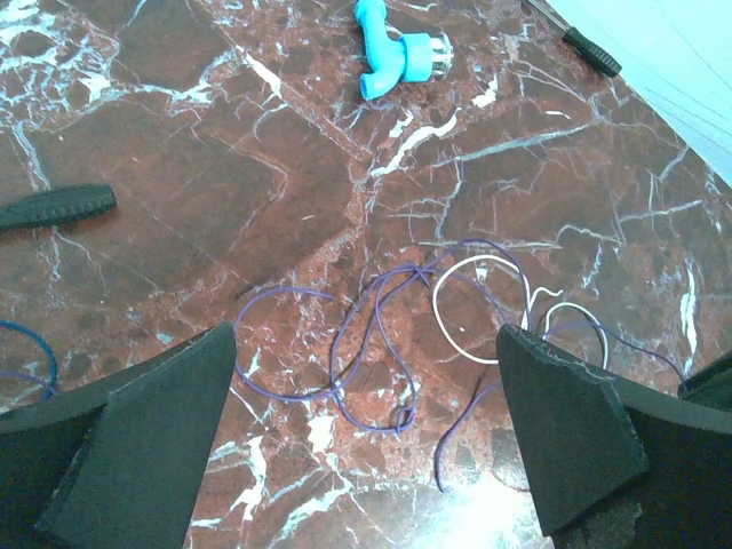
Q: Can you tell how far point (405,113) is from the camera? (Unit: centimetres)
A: 38.1 cm
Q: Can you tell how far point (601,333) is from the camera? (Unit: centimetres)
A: 36.9 cm
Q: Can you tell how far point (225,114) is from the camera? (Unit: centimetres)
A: 32.2 cm
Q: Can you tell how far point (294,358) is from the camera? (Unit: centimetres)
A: 27.8 cm
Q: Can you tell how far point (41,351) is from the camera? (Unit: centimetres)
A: 23.4 cm
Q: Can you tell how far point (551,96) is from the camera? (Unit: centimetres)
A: 45.7 cm
